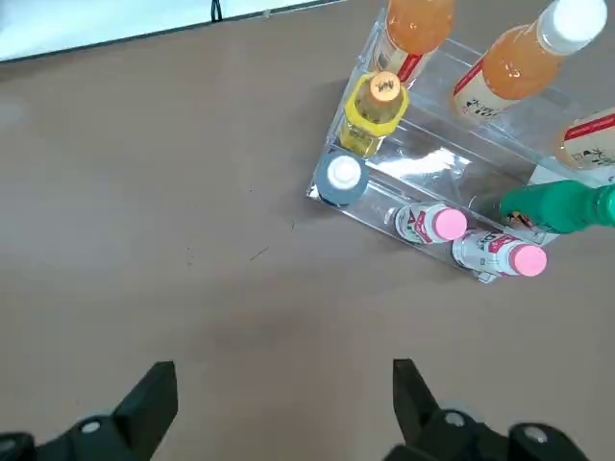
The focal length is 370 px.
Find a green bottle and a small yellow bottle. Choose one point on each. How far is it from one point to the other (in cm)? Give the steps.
Green bottle: at (562, 206), depth ≈ 42.1 cm
Small yellow bottle: at (377, 105), depth ≈ 35.7 cm
Difference across the image ≈ 24.3 cm
Depth difference = 42.1 - 35.7 = 6.4 cm
Total distance = √(difference across the image² + depth difference²) = √(24.3² + 6.4²) = 25.1 cm
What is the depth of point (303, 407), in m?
0.679
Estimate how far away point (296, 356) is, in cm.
67.5
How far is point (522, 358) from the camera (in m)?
0.660
